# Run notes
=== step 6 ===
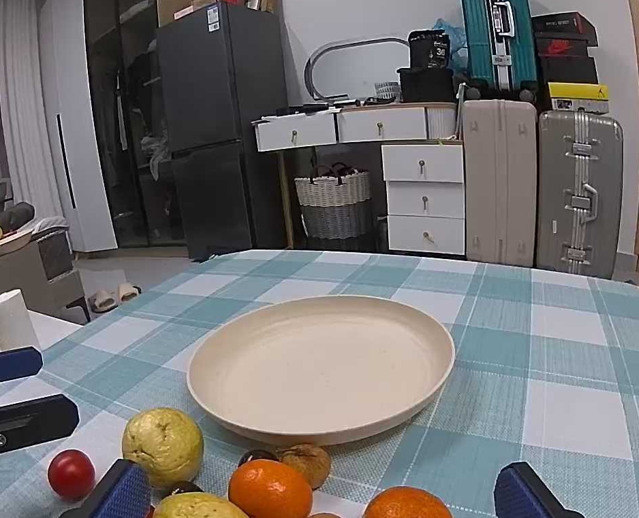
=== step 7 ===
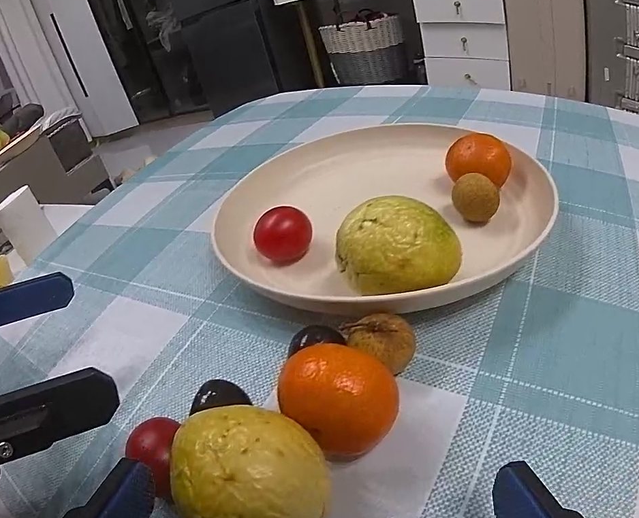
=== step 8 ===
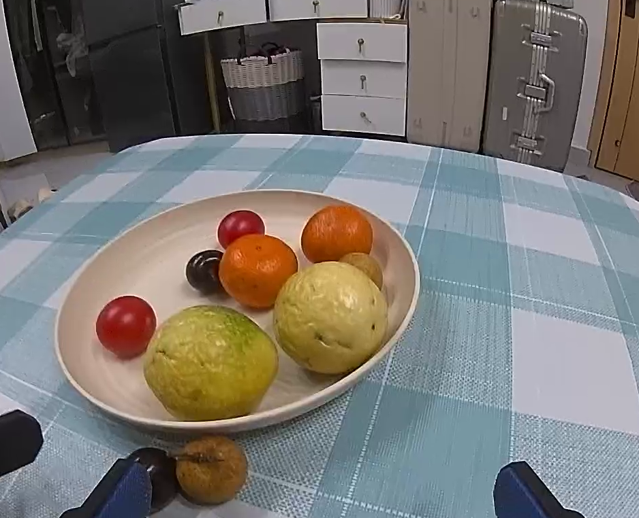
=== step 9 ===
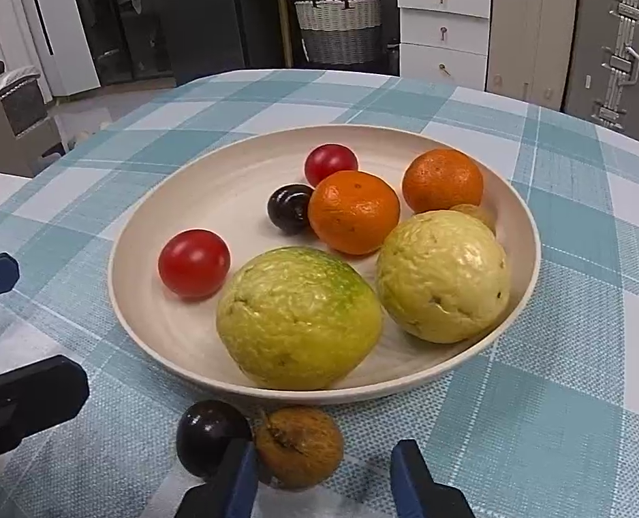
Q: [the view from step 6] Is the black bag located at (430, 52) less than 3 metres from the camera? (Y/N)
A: Y
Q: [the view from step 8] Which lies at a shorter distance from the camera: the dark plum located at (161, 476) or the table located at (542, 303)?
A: It's the dark plum.
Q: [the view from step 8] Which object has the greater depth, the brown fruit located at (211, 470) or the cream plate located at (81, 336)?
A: That would be the cream plate.
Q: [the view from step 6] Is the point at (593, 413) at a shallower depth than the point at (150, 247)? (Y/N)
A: Y
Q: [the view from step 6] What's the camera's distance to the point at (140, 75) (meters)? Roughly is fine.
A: Approximately 2.5 metres.
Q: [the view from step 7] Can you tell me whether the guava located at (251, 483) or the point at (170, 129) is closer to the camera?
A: the guava located at (251, 483)
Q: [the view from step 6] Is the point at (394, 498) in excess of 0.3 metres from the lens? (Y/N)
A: N
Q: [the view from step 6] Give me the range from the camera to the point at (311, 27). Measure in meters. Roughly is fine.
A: Maybe 2.2 metres.
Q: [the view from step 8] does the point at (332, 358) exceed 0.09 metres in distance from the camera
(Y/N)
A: Y
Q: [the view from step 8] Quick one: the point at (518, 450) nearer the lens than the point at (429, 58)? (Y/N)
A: Y
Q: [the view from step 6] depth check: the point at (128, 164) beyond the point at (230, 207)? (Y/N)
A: Y
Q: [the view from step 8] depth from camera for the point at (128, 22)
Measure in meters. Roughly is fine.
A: About 1.7 metres.
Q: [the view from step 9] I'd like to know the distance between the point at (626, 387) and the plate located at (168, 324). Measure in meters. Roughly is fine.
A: I get 0.2 metres.
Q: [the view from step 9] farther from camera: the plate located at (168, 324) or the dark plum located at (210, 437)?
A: Looks like the plate.
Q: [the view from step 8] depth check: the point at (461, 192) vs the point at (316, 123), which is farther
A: The point at (316, 123), by depth.
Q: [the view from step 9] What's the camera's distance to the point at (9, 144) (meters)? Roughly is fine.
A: Roughly 1.0 metres from the viewpoint.
